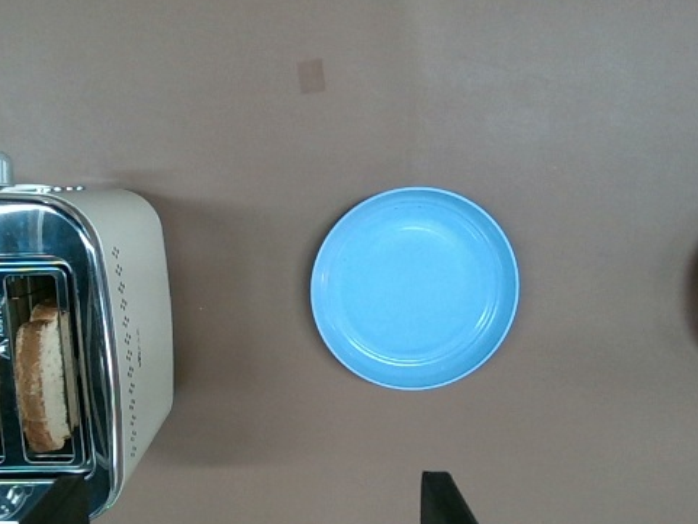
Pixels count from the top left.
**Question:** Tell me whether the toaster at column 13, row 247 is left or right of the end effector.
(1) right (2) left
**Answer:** (2) left

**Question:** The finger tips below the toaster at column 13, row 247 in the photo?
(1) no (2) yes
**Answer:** (2) yes

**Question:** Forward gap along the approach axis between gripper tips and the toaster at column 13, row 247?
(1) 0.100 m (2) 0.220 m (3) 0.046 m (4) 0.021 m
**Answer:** (2) 0.220 m

